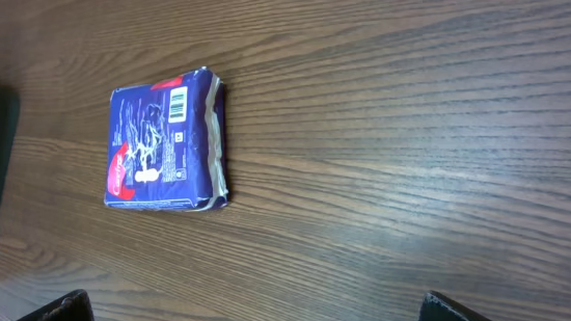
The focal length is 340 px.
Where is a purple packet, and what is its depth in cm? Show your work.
Position in the image: (165, 150)
Opposite edges: (166, 80), (166, 209)
Size in pixels = 209 - 80 = 129 px
Physical size ≈ 12.1 cm
Depth = focal length × physical size / size in pixels = 340 × 12.1 / 129 = 31.9 cm
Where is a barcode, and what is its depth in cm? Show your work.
Position in the image: (179, 92)
Opposite edges: (177, 122), (178, 88)
Size in pixels = √((178 - 177)² + (122 - 88)²) = 34 px
Physical size ≈ 3.2 cm
Depth = focal length × physical size / size in pixels = 340 × 3.2 / 34 = 32.0 cm
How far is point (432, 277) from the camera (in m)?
0.25
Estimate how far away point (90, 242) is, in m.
0.44
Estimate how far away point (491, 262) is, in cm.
23.4
